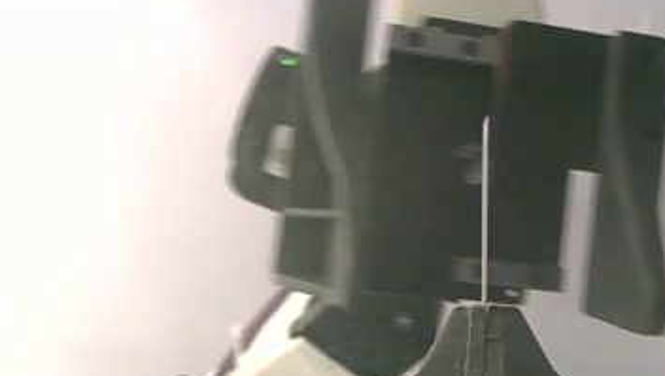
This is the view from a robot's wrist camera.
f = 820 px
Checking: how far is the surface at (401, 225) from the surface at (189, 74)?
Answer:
22.4 inches
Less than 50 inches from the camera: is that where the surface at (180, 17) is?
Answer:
yes
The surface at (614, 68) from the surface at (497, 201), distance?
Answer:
2.4 inches
